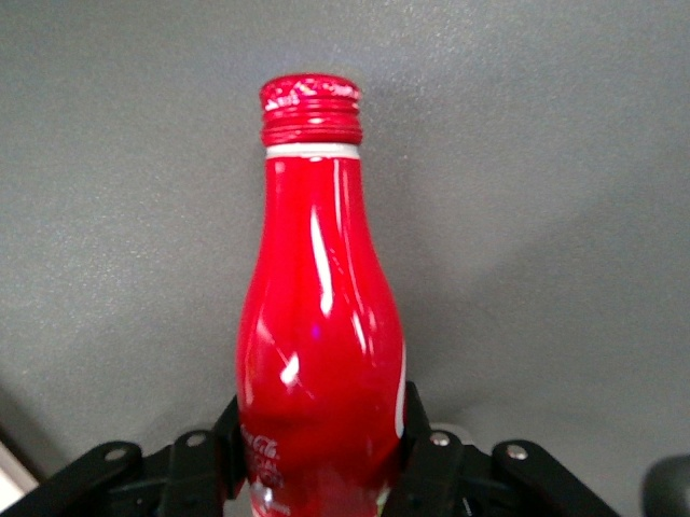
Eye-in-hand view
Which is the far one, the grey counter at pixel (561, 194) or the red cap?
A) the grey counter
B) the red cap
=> A
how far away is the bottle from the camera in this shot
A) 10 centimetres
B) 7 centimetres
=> A
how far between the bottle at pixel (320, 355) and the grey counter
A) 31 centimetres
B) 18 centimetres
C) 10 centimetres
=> C
